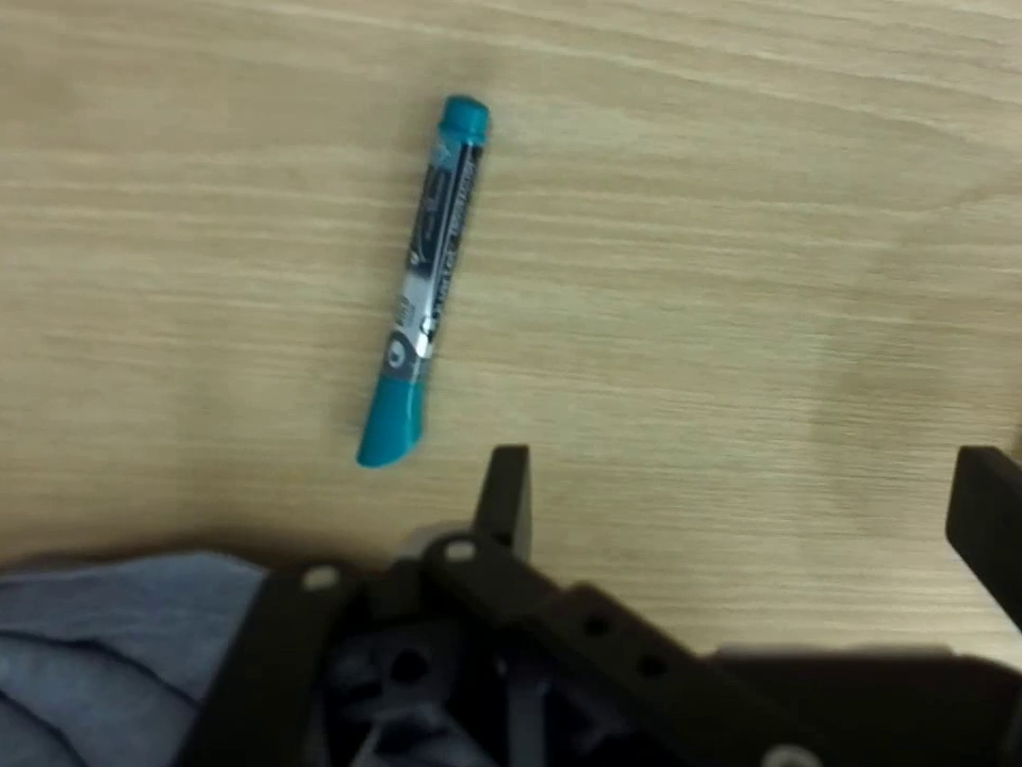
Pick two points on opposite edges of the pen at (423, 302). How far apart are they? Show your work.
Real size ≈ 13.1 cm
Opposite edges: (383, 466), (474, 99)
Size in the image = √((474 - 383)² + (466 - 99)²) = 378 px
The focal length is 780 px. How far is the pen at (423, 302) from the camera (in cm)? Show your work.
Depth = focal length · real size / size in the image = 780 · 13.1 / 378 = 27.0 cm
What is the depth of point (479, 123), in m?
0.247
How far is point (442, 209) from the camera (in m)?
0.253
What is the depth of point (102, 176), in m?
0.258
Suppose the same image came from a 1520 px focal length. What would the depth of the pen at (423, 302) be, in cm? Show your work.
Depth = focal length · real size / size in the image = 1520 · 13.1 / 378 = 52.7 cm
